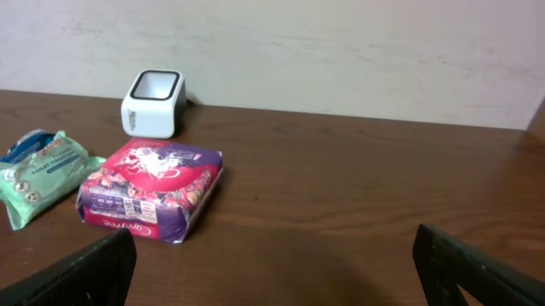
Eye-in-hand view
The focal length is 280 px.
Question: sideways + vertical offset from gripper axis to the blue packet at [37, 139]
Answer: 32.4cm left, 7.0cm down.

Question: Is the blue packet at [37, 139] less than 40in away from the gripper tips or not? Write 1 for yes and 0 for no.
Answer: 1

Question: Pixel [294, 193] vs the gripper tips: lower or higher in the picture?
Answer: Higher.

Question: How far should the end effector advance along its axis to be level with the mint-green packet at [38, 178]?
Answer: About 19.5cm.

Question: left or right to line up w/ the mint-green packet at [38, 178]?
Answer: Left.

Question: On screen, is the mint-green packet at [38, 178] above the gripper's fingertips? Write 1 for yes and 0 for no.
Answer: 1.

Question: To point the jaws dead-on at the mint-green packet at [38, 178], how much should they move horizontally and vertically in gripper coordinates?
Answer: 26.3cm left, 8.5cm down.

